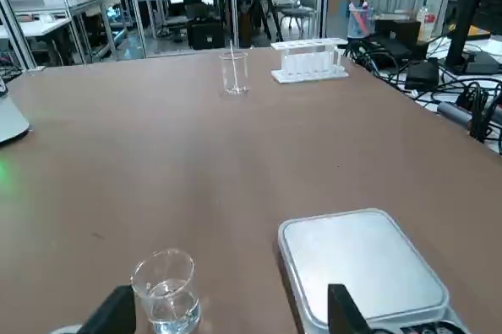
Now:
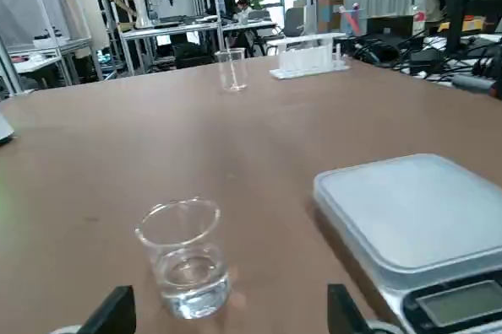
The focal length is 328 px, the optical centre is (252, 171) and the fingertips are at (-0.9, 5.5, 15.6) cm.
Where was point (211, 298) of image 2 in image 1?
[185, 326]
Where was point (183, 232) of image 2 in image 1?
[168, 274]
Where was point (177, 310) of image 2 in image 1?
[159, 332]
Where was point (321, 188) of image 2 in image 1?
[283, 237]
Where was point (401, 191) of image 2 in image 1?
[344, 250]
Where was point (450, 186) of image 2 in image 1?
[384, 249]
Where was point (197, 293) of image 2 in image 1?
[174, 322]
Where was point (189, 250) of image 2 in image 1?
[171, 285]
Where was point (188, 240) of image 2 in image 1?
[170, 278]
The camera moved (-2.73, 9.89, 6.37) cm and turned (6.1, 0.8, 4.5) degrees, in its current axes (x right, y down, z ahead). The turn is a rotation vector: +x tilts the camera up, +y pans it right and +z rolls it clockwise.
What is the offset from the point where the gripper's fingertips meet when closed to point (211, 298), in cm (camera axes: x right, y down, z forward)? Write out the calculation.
Match in image 1: (185, 326)
Lens distortion: small
With the camera's turn undone = (185, 326) rotated by (-6.1, -0.8, -4.5) degrees = (191, 377)
Disparity in y = 377 − 298 = 79 px
Pixels from centre = 377 − 171 = 206 px
Depth = (focal length × move down − pixels from centre × move ahead) / disparity = (328 × 9.89 − 206 × 6.37) / 79 = (3243.92 − 1312.22) / 79 = 1931.7 / 79 = 24.5 cm
Right of the camera = (x − centre x) × depth / focal length = (211 − 252) × 24.5 / 328 = -3.1 cm
Down from the camera = (y − centre y) × depth / focal length = (298 − 171) × 24.5 / 328 = 9.5 cm
From the fingertips = (right, down, depth) − fingertips = (-3.1, 9.5, 24.5) − (-0.9, 5.5, 15.6) = (-2.2, 4.0, 8.9) cm
Between the fingers? no
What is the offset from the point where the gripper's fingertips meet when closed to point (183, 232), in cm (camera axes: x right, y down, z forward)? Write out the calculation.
Match in image 1: (168, 274)
Lens distortion: small
With the camera's turn undone = (168, 274) rotated by (-6.1, -0.8, -4.5) degrees = (170, 321)
Disparity in y = 321 − 232 = 89 px
Pixels from centre = 321 − 171 = 150 px
Depth = (focal length × move down − pixels from centre × move ahead) / disparity = (328 × 9.89 − 150 × 6.37) / 89 = (3243.92 − 955.5) / 89 = 2288.42 / 89 = 25.7 cm
Right of the camera = (x − centre x) × depth / focal length = (183 − 252) × 25.7 / 328 = -5.4 cm
Down from the camera = (y − centre y) × depth / focal length = (232 − 171) × 25.7 / 328 = 4.8 cm
From the fingertips = (right, down, depth) − fingertips = (-5.4, 4.8, 25.7) − (-0.9, 5.5, 15.6) = (-4.5, -0.7, 10.1) cm
Between the fingers? no
